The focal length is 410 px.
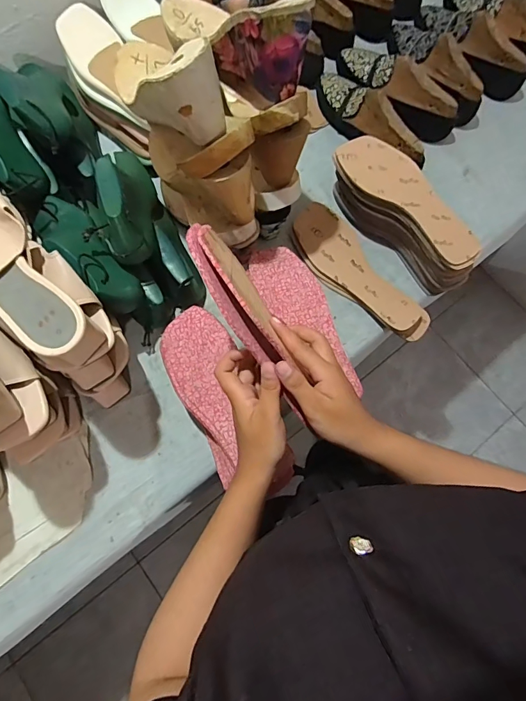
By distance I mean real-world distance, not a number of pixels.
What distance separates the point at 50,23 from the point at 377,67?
52.6 cm

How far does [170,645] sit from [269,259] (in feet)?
1.464

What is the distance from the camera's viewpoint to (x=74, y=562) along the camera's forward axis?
521 millimetres

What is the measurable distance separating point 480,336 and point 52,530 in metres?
1.417

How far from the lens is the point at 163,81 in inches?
14.01

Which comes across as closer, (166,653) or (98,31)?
(166,653)

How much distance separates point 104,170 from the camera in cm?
51.6

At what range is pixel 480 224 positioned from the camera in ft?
2.281

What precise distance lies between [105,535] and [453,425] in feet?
3.803

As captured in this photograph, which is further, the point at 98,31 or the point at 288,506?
the point at 98,31

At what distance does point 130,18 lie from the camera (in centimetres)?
63.8

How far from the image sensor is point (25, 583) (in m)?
0.509

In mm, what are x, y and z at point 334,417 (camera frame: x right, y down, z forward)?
(65, 61, 374)

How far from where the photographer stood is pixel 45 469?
21.63 inches

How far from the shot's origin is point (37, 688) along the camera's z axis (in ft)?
3.587

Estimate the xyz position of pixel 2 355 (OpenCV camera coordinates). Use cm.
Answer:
(-25.7, 0.5, 40.5)

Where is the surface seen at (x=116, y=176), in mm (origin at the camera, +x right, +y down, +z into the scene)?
(-183, -216, 512)

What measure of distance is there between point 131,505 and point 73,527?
7.5 cm

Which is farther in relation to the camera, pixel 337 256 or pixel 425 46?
pixel 425 46

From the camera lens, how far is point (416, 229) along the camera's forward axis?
22.64 inches

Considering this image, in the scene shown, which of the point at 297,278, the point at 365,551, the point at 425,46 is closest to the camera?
the point at 365,551

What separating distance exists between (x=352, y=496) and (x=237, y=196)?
1.134 feet

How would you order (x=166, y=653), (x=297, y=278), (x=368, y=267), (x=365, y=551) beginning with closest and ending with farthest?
1. (x=365, y=551)
2. (x=166, y=653)
3. (x=297, y=278)
4. (x=368, y=267)
